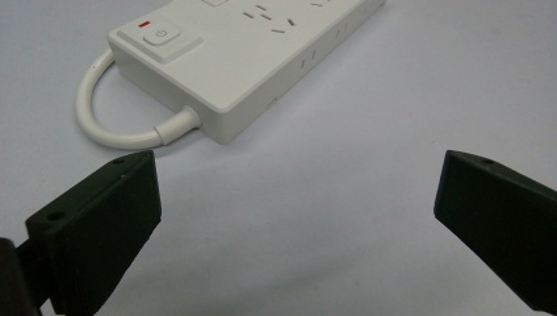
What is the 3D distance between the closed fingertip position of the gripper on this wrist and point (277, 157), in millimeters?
40

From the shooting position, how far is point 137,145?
138 mm

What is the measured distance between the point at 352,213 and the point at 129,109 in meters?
0.131

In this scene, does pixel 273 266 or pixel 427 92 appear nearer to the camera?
pixel 273 266

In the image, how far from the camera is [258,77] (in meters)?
0.147

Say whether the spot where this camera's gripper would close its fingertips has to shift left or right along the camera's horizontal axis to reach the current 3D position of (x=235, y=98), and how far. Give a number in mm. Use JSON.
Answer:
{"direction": "left", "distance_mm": 31}

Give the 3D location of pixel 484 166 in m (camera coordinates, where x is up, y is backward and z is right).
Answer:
(-0.002, -0.076, 0.055)

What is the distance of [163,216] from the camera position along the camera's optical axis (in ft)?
0.416

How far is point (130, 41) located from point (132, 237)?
0.119m

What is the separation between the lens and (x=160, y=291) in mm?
111

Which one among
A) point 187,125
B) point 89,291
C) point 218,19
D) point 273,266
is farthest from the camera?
point 218,19

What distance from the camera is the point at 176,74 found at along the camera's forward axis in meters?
0.142

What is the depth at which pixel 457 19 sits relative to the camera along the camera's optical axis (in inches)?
9.73

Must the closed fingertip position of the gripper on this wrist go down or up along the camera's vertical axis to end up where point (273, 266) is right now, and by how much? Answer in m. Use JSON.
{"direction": "down", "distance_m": 0.044}

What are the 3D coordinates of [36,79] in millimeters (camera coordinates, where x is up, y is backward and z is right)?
(45, -162, -139)

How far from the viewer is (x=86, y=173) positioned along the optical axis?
134 millimetres

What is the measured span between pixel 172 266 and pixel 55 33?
0.177 meters

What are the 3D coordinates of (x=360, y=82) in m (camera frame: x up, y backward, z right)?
(0.050, -0.189, 0.054)

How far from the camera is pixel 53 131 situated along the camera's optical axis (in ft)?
0.474

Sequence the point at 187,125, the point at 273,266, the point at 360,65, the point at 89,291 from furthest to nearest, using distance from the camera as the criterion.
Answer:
the point at 360,65 > the point at 187,125 > the point at 273,266 > the point at 89,291

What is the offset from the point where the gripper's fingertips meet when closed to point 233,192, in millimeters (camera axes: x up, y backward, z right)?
(-15, -25, -32)

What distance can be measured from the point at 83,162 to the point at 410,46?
0.752 ft

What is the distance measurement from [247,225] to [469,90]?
17.9cm

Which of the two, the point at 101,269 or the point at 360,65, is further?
the point at 360,65

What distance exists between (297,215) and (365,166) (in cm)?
4.8

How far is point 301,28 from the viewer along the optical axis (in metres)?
0.175

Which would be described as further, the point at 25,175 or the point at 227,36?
the point at 227,36
